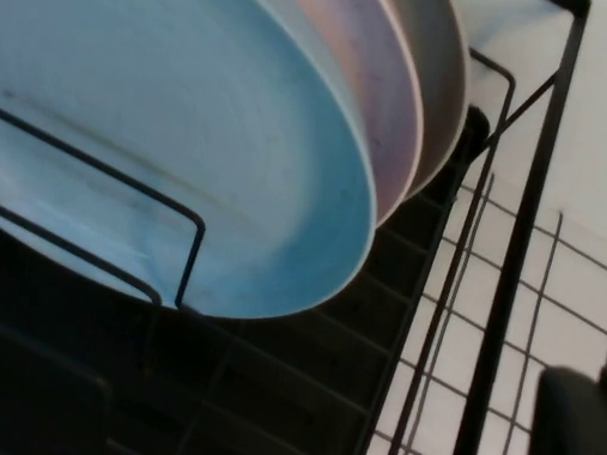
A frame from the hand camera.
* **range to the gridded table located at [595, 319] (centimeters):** 47
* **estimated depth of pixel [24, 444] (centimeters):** 30
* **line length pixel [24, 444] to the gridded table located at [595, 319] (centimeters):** 35
